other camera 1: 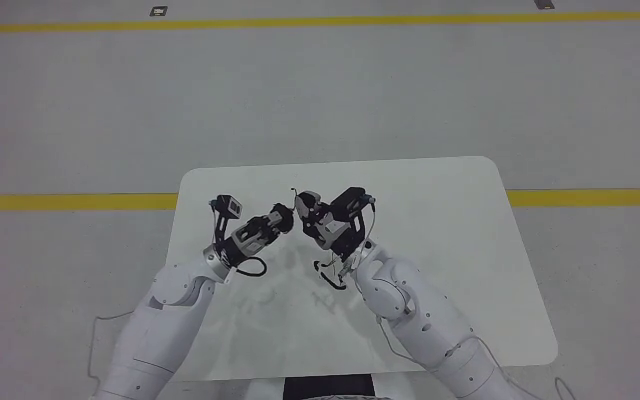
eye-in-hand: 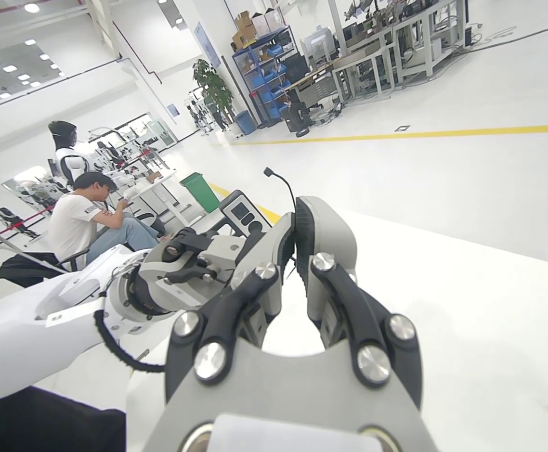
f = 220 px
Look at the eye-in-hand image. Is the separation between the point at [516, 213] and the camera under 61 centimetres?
No.
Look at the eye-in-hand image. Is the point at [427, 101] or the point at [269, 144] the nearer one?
The point at [427, 101].
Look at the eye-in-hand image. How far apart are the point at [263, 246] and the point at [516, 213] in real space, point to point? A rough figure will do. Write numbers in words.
One hundred fifty-one centimetres.
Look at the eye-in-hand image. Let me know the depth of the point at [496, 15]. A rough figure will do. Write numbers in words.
Three hundred six centimetres.
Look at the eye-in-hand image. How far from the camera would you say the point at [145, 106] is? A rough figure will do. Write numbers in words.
Five hundred sixty-two centimetres.
